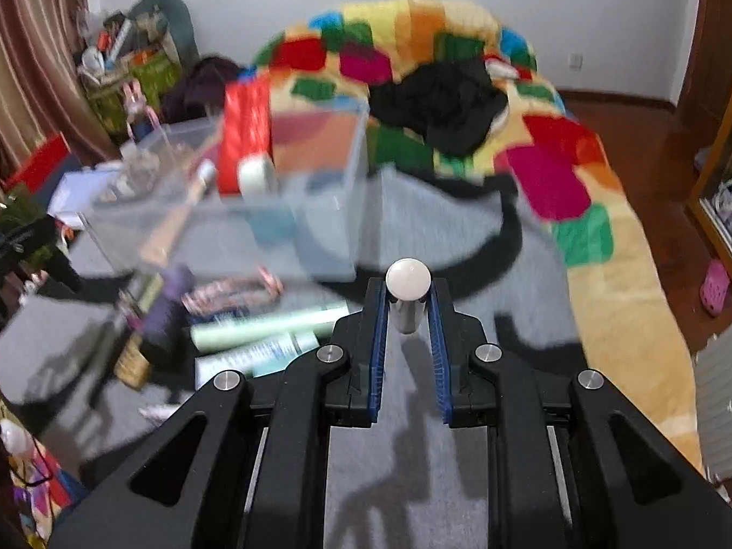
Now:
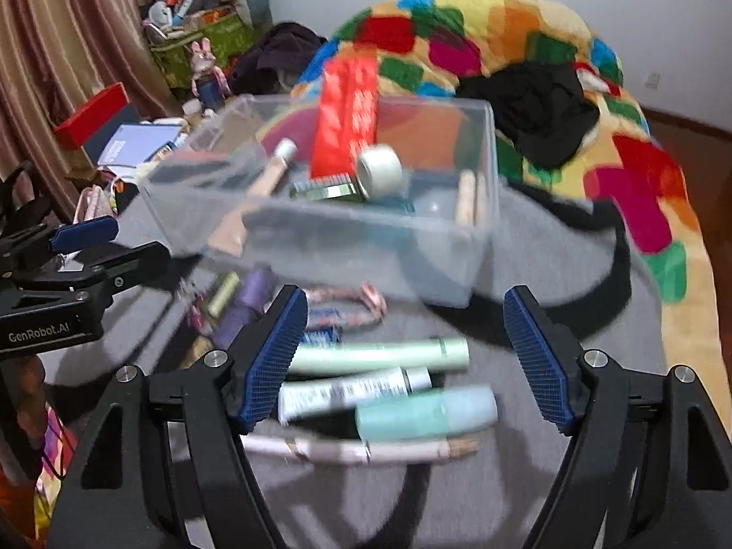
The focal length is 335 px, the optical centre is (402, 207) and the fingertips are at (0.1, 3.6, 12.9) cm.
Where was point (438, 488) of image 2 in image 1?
[337, 446]
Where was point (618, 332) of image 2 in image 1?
[510, 284]
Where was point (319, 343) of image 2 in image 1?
[224, 321]
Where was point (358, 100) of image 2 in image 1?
[254, 116]
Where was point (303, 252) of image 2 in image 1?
[214, 252]
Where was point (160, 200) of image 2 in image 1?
[98, 227]
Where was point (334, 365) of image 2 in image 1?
[235, 337]
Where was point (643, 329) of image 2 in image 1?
[541, 280]
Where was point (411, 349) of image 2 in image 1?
[299, 317]
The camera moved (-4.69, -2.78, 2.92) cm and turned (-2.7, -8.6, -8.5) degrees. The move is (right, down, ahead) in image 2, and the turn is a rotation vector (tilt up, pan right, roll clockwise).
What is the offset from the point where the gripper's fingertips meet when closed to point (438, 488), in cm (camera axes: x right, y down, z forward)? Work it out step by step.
In image 1: (337, 446)
Lens distortion: too large to triangulate
Depth ≈ 12.0 cm
Right of the camera ≈ 1.8 cm
Down from the camera ≈ 13.8 cm
From the fingertips = (right, down, depth) - fingertips = (1.8, 13.8, 12.0) - (0.1, 3.6, 12.9) = (1.7, 10.2, -0.9) cm
If I closed now, would that point be between the fingertips? no
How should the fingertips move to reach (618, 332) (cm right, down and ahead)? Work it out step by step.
In image 1: (510, 284)
Lens distortion: too large to triangulate
Depth ≈ 17.9 cm
Right of the camera ≈ 14.5 cm
Down from the camera ≈ 8.4 cm
From the fingertips = (right, down, depth) - fingertips = (14.5, 8.4, 17.9) - (0.1, 3.6, 12.9) = (14.4, 4.8, 5.0) cm
If I closed now, would that point be between the fingertips? no
